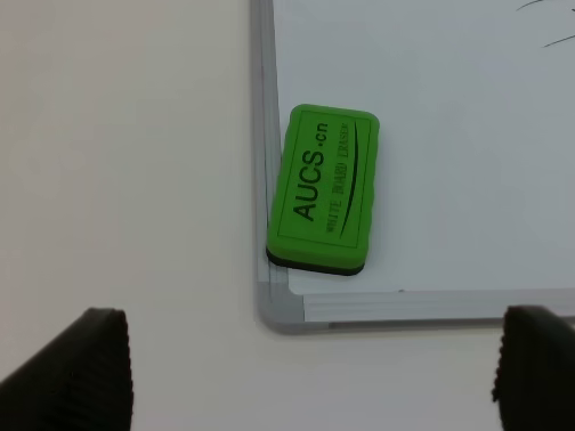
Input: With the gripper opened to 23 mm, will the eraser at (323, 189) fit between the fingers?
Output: No.
